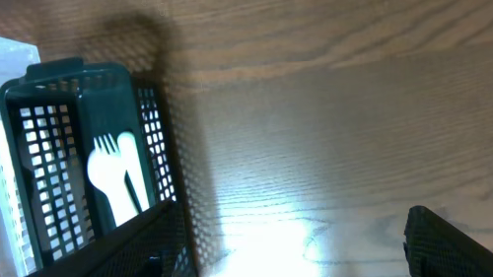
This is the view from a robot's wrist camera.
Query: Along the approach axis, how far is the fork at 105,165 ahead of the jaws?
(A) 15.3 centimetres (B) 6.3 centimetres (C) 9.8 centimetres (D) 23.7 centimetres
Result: D
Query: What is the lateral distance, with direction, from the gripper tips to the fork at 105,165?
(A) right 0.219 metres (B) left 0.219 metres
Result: B
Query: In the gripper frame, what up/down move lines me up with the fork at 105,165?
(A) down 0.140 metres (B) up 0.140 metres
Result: A
